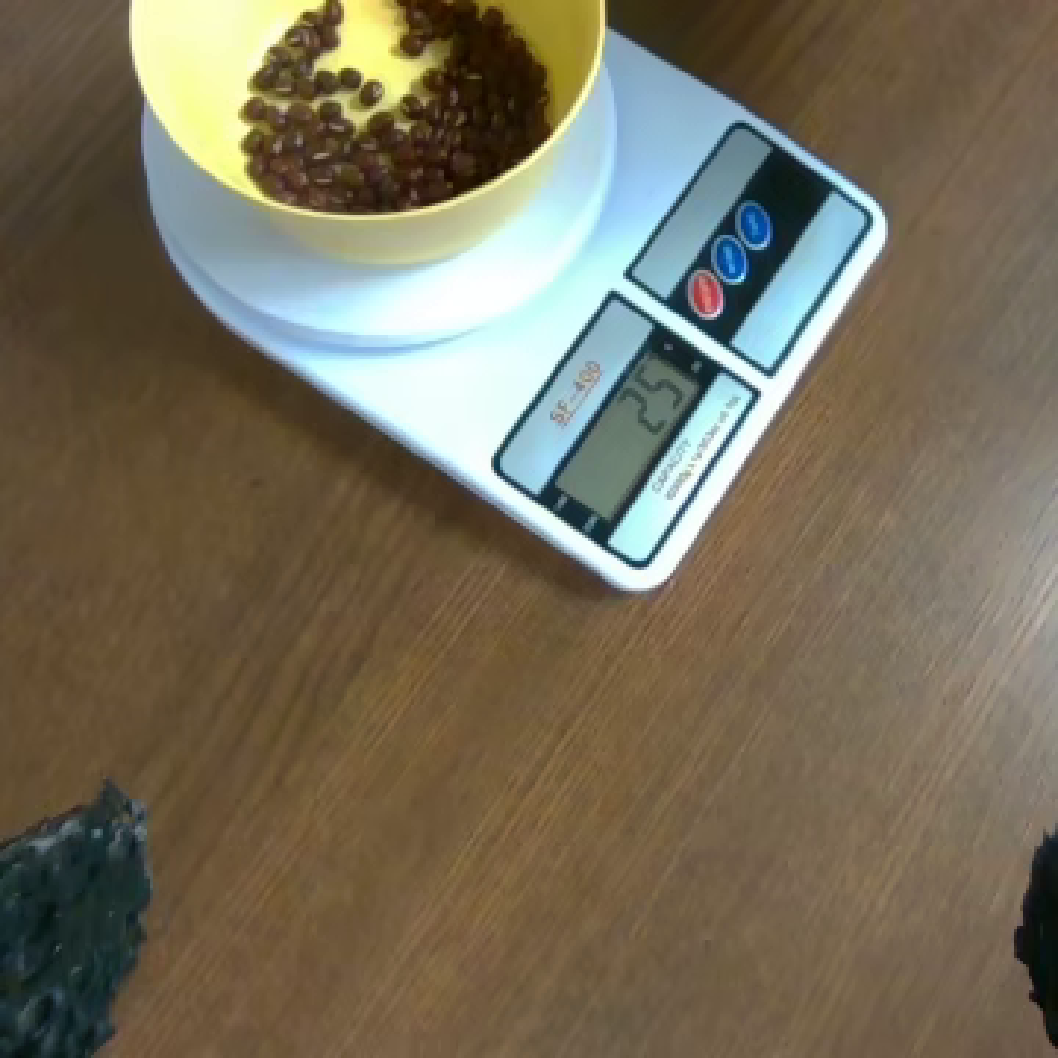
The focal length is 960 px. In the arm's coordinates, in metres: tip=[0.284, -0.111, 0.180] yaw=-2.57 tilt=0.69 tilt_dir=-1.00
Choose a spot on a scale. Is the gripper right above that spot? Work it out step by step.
Scale: at (577, 362)
Going straight down, the gripper lands at: (598, 798)
Offset right in the image: about -0.007 m
Offset up in the image: about 0.127 m
Image right, in the arm's axes = (cos(yaw), sin(yaw)) = (cos(-2.57), sin(-2.57)) = (-0.841, -0.541)
Image up, in the arm's axes = (-sin(yaw), cos(yaw)) = (0.541, -0.841)
Move = offset right * image right + offset up * image up = -0.007 * (-0.841, -0.541) + 0.127 * (0.541, -0.841) = (0.075, -0.103) m
Goal = tip + move = (0.284, -0.111) + (0.075, -0.103) = (0.359, -0.214) m
Length of the move = sqrt(0.075^2 + (-0.103)^2) = 0.127 m
Lined up (within 0.02 m)? 0.127 >= 0.02, so no
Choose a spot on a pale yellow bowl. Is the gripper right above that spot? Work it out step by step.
Pale yellow bowl: at (230, 42)
Going straight down, the gripper lands at: (598, 798)
Offset right in the image: about -0.104 m
Offset up in the image: about 0.204 m
Image right, in the arm's axes = (cos(yaw), sin(yaw)) = (cos(-2.57), sin(-2.57)) = (-0.841, -0.541)
Image up, in the arm's axes = (-sin(yaw), cos(yaw)) = (0.541, -0.841)
Move = offset right * image right + offset up * image up = -0.104 * (-0.841, -0.541) + 0.204 * (0.541, -0.841) = (0.198, -0.115) m
Goal = tip + move = (0.284, -0.111) + (0.198, -0.115) = (0.482, -0.226) m
Length of the move = sqrt(0.198^2 + (-0.115)^2) = 0.229 m
Lined up (within 0.02 m)? 0.229 >= 0.02, so no
